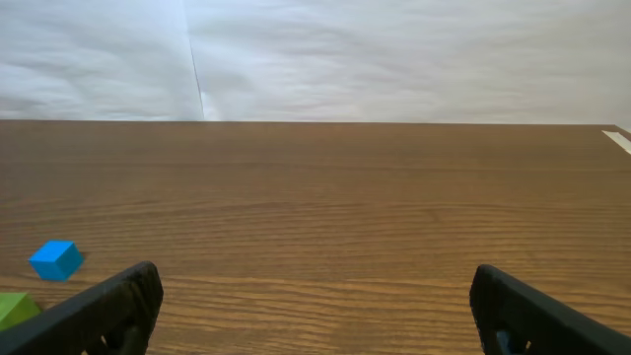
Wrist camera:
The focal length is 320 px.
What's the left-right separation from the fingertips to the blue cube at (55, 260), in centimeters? left by 24.5
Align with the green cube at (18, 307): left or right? left
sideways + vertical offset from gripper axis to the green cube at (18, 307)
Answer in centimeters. left by 24.0 and down by 13.8
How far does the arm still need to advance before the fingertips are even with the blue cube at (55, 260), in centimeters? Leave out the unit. 15.0
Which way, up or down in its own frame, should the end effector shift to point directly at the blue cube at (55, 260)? down
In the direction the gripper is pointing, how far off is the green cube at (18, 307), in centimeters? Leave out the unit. 10.2
